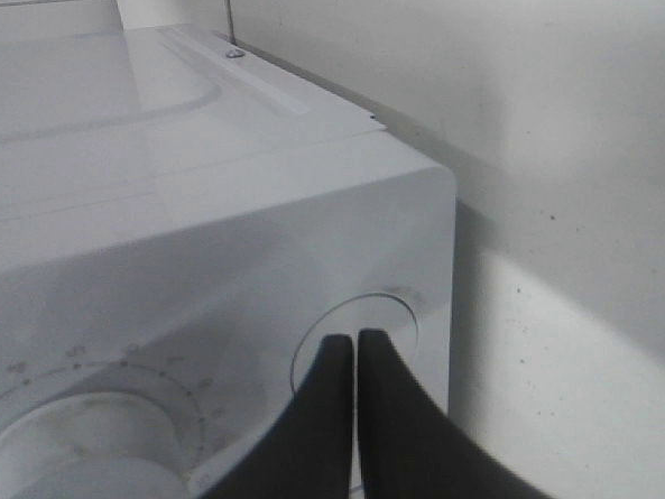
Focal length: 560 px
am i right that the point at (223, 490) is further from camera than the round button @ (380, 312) no
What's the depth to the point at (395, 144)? 0.145 m
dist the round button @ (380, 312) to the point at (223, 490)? 0.075 m
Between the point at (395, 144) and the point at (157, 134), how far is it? 0.066 m
